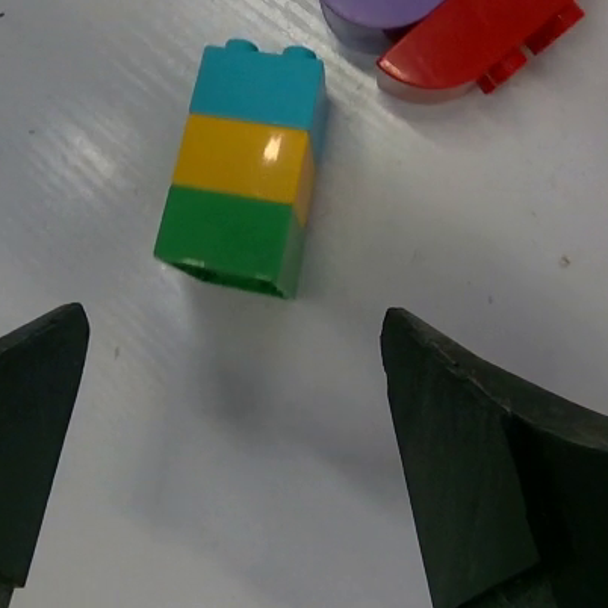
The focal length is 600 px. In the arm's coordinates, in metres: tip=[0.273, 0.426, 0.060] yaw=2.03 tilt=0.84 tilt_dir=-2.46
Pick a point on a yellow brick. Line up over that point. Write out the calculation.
Yellow brick: pixel (229, 156)
Where the gripper would land: (264, 301)
Error right in the picture ≈ 0.000 m
Error up in the picture ≈ 0.041 m
Picture right, in the arm's axes = (cos(yaw), sin(yaw)) = (cos(2.03), sin(2.03)) = (-0.443, 0.896)
Picture up, in the arm's axes = (-sin(yaw), cos(yaw)) = (-0.896, -0.443)
Move = error right × picture right + error up × picture up = 0.000 × (-0.443, 0.896) + 0.041 × (-0.896, -0.443) = (-0.037, -0.018) m
Target = tip + move = (0.273, 0.426) + (-0.037, -0.018) = (0.236, 0.408) m
Distance to move = √((-0.037)² + (-0.018)²) = 0.041 m
Lined up before moving (within 0.02 m)? 0.041 ≥ 0.02, so no
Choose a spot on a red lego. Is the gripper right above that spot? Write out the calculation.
Red lego: pixel (518, 5)
Where the gripper would land: (264, 301)
Error right in the picture ≈ 0.066 m
Error up in the picture ≈ 0.075 m
Picture right, in the arm's axes = (cos(yaw), sin(yaw)) = (cos(2.03), sin(2.03)) = (-0.443, 0.896)
Picture up, in the arm's axes = (-sin(yaw), cos(yaw)) = (-0.896, -0.443)
Move = error right × picture right + error up × picture up = 0.066 × (-0.443, 0.896) + 0.075 × (-0.896, -0.443) = (-0.096, 0.026) m
Target = tip + move = (0.273, 0.426) + (-0.096, 0.026) = (0.177, 0.452) m
Distance to move = √((-0.096)² + 0.026²) = 0.099 m
Lined up (within 0.02 m)? 0.099 ≥ 0.02, so no
